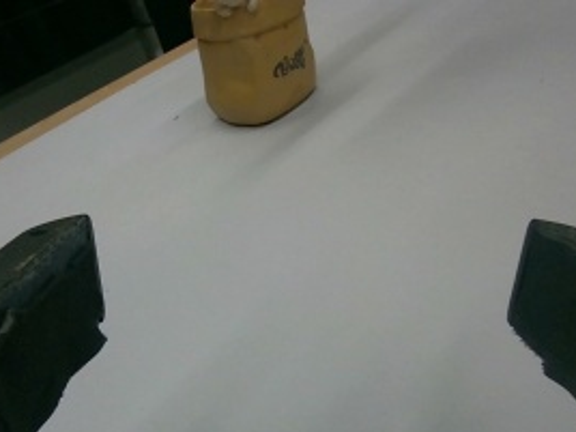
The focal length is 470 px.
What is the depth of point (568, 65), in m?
0.298
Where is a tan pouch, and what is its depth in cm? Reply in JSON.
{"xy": [252, 44], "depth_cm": 29.5}
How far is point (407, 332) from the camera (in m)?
0.177
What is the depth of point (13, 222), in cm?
31.0
